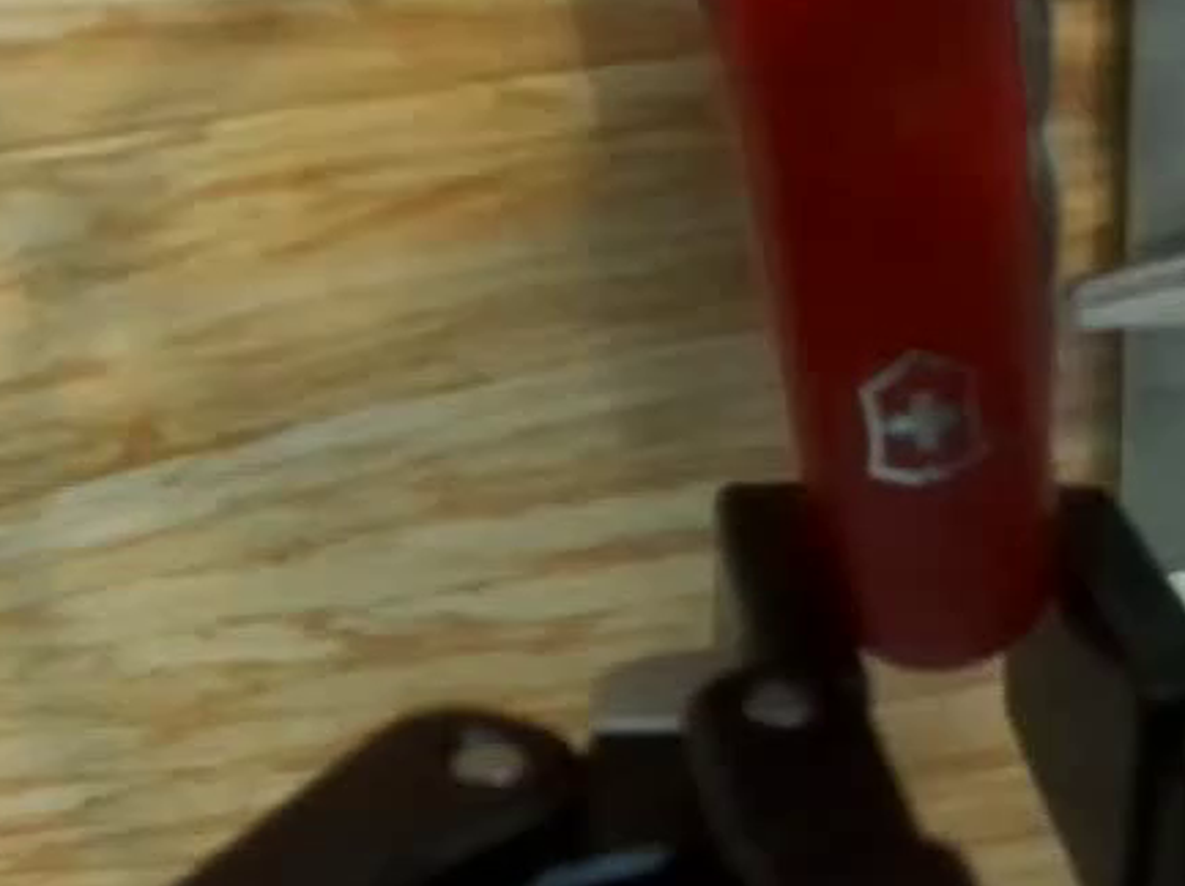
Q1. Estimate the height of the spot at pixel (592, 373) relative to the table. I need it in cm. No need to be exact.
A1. 0 centimetres.

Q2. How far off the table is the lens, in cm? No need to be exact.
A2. 14 centimetres.

